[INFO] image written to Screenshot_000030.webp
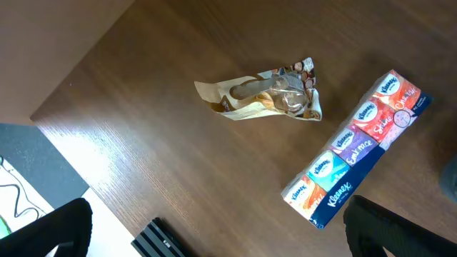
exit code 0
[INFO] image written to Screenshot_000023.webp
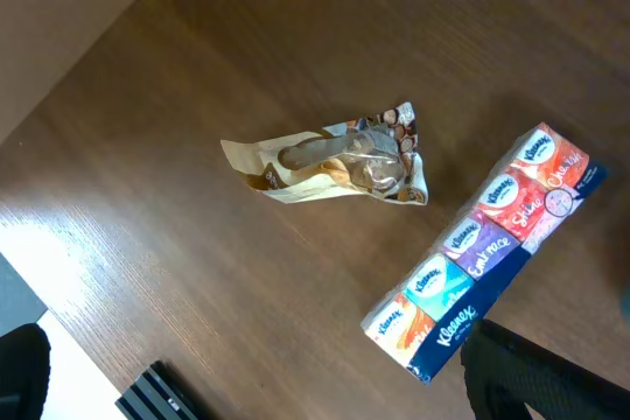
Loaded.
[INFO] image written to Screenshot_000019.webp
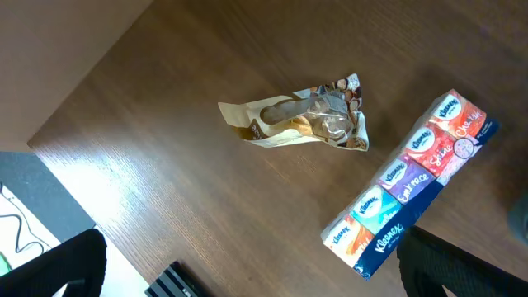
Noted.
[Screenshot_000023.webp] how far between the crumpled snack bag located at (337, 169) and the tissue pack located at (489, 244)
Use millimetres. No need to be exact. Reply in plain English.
The segment joining the crumpled snack bag located at (337, 169) and the tissue pack located at (489, 244) has a length of 159 mm.
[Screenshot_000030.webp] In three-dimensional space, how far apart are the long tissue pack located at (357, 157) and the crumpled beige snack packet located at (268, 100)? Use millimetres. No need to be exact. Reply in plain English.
The Euclidean distance from the long tissue pack located at (357, 157) to the crumpled beige snack packet located at (268, 100) measures 162 mm.
